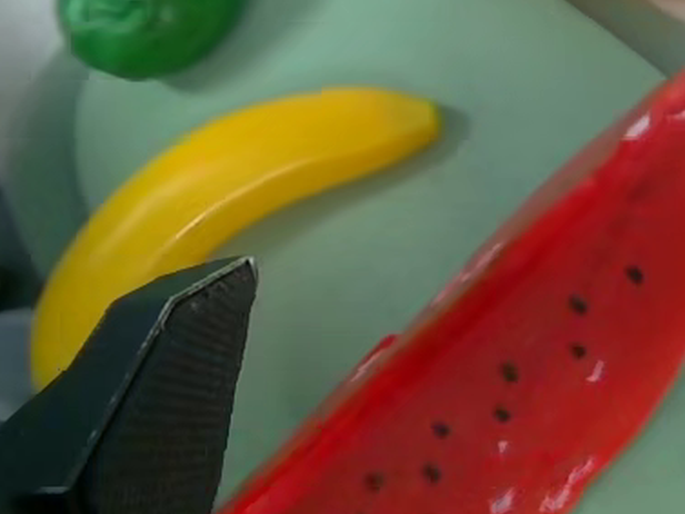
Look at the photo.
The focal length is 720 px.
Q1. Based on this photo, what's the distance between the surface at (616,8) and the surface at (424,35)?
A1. 6.5 cm

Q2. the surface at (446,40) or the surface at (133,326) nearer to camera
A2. The surface at (133,326)

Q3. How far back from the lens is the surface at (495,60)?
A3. 22.8 cm

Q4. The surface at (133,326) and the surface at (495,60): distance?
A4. 18.3 cm

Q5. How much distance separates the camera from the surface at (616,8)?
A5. 21.9 cm

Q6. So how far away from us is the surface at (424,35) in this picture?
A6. 24.2 cm

